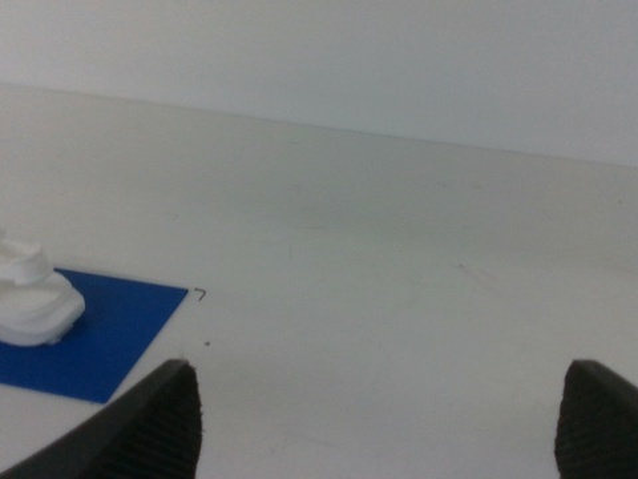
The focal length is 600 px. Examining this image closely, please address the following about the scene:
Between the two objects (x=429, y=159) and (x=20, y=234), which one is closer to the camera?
(x=20, y=234)

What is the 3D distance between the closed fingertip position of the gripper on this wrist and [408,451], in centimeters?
18.2

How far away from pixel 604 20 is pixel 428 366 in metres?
0.381

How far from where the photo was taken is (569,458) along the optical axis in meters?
0.112

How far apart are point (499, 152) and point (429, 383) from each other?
1.116 ft

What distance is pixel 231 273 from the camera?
0.412 m

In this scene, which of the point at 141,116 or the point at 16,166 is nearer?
the point at 16,166

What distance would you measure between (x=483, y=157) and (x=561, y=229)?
0.462ft

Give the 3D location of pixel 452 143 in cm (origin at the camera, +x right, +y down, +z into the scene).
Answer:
(13.8, -10.0, 61.8)

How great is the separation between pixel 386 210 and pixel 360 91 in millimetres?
178

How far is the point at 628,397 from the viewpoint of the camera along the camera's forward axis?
0.316 ft

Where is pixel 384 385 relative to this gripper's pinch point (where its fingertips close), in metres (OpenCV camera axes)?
(0.023, 0.046, 0.203)

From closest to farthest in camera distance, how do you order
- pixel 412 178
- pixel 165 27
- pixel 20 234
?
1. pixel 20 234
2. pixel 412 178
3. pixel 165 27

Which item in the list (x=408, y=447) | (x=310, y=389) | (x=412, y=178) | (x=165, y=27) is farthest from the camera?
(x=165, y=27)

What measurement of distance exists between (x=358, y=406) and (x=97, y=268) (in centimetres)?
21.5

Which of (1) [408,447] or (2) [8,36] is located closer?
(1) [408,447]

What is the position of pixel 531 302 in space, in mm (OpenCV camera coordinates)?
(137, 41, 383)

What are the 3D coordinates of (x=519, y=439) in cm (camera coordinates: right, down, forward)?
(9.7, 9.7, 28.9)

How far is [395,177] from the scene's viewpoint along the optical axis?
1.778 feet

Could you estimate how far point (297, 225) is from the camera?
0.468 m

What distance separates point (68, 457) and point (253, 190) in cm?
44.4

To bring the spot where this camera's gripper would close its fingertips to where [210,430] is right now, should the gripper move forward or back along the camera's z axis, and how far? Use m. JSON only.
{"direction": "forward", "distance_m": 0.179}

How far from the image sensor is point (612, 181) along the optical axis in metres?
0.535

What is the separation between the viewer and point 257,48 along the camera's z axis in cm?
61.0

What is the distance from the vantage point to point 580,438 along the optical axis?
10.7 cm

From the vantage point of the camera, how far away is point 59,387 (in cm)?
32.2

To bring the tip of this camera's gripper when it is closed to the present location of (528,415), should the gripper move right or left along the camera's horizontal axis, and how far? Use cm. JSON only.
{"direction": "right", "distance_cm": 9.4}
